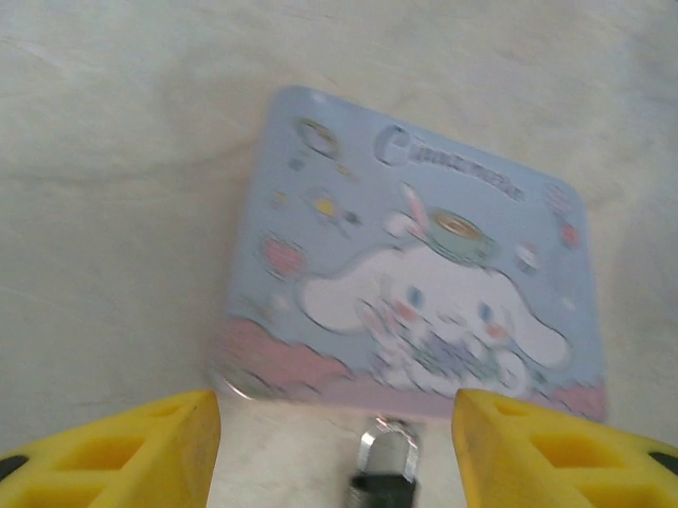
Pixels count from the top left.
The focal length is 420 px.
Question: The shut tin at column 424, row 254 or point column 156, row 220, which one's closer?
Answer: The shut tin at column 424, row 254

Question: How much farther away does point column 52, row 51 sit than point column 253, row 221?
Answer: 6.9 centimeters

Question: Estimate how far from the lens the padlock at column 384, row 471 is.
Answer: 21.4 centimeters

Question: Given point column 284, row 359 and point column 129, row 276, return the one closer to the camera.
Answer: Point column 284, row 359

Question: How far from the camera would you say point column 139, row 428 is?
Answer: 7.2 centimeters

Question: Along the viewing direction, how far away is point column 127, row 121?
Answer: 22.3 centimeters

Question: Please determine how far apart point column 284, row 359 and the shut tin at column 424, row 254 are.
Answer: 7.3 centimeters

